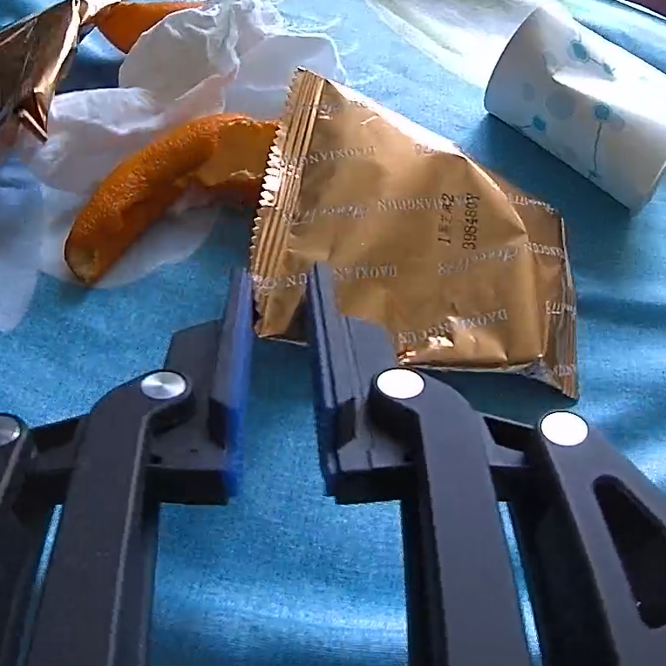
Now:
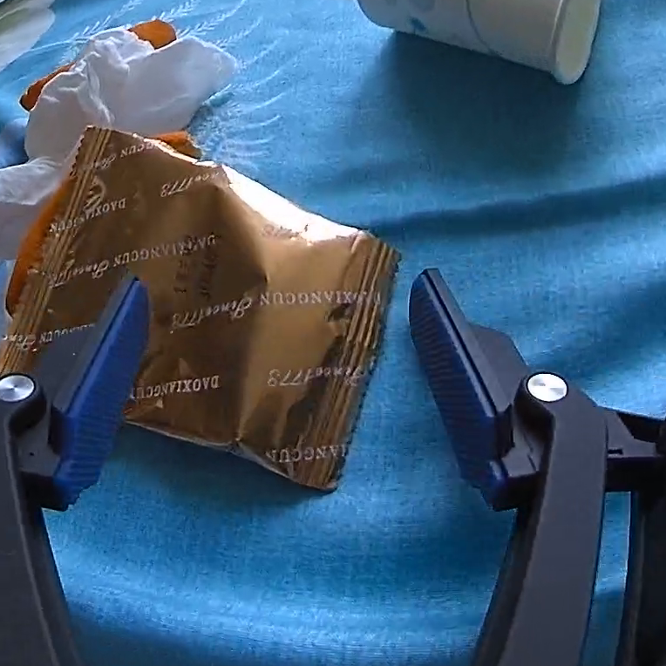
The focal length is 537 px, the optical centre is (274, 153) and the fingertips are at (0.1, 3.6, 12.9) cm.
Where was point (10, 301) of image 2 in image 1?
[78, 236]
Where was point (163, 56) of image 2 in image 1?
[293, 43]
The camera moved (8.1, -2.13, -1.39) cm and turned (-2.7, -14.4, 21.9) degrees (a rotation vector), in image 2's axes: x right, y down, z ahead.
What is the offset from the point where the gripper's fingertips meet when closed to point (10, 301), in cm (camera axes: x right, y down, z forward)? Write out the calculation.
Match in image 1: (78, 236)
Lens distortion: too large to triangulate
Depth by eye ≈ 15.9 cm
Right of the camera ≈ -8.8 cm
Down from the camera ≈ 4.9 cm
From the fingertips = (right, down, depth) - fingertips = (-8.8, 4.9, 15.9) - (0.1, 3.6, 12.9) = (-8.9, 1.3, 3.0) cm
Would closing now pinch that exact spot? no
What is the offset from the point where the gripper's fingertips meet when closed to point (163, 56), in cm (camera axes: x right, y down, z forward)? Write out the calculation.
Match in image 1: (293, 43)
Lens distortion: small
Without the rotation = (293, 43) rotated by (2.7, 14.4, -21.9) degrees = (380, -12)
Parallax in x = 380 - 163 = 217 px
Pixels from centre = 380 - 274 = 106 px
Depth = (focal length * move right - pixels from centre * move ahead) / parallax = (537 * 8.1 - 106 * (-1.39)) / 217 = (4349.7 - (-147.34)) / 217 = 4497.04 / 217 = 20.7 cm
Right of the camera ≈ -4.4 cm
Down from the camera ≈ -3.9 cm
From the fingertips = (right, down, depth) - fingertips = (-4.4, -3.9, 20.7) - (0.1, 3.6, 12.9) = (-4.5, -7.5, 7.8) cm
Would closing now pinch that exact spot? no
